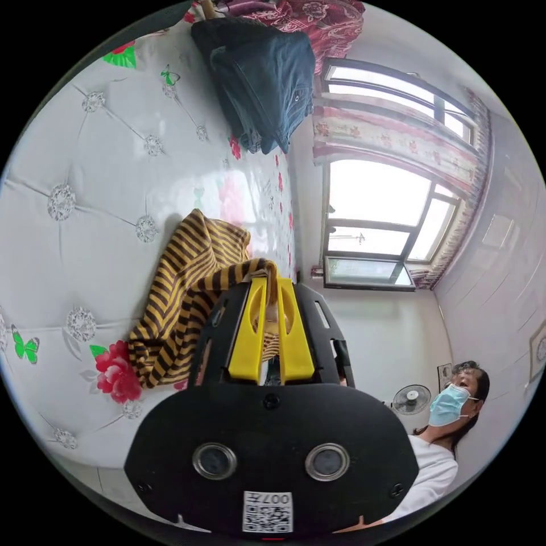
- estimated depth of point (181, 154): 7.2 inches
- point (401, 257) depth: 78.8 inches
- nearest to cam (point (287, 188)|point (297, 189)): Point (287, 188)
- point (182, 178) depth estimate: 7.9 inches
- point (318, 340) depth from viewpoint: 2.9 inches
